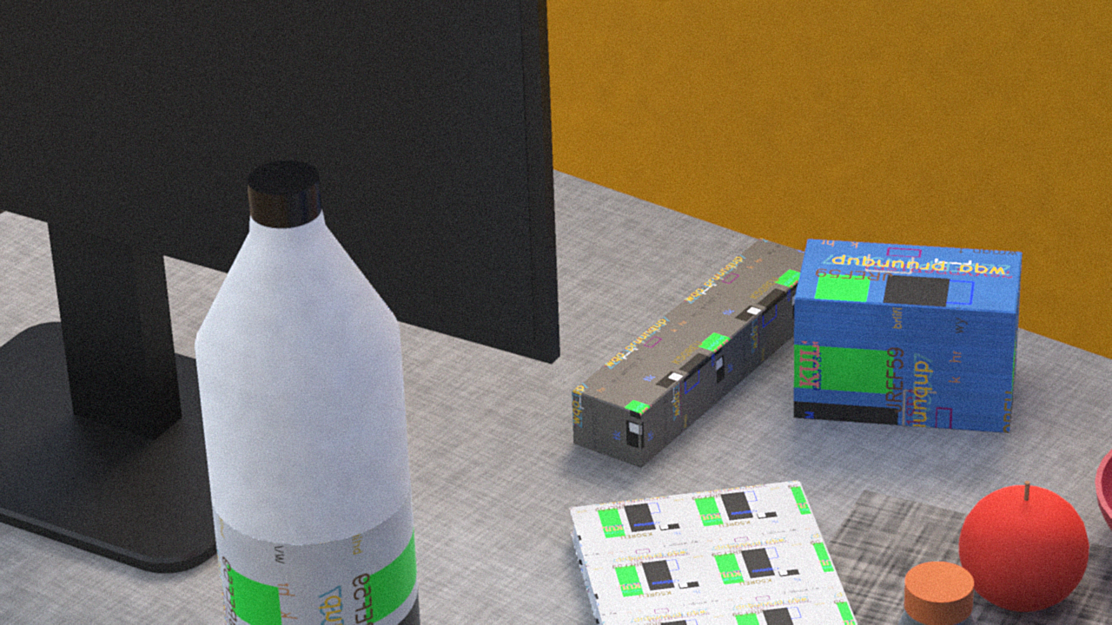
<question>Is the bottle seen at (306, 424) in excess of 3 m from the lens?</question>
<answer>No.</answer>
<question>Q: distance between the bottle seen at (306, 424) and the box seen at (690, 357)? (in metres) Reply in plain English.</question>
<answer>About 0.41 m.</answer>
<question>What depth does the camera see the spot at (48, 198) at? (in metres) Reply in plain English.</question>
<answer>Roughly 1.61 m from the viewpoint.</answer>
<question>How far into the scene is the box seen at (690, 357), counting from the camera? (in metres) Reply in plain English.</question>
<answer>The box seen at (690, 357) sits about 1.68 m away.</answer>
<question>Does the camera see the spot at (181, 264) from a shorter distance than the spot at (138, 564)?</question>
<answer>No.</answer>
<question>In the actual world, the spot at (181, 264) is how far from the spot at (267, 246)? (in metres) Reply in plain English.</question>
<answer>Looks like 0.57 m.</answer>
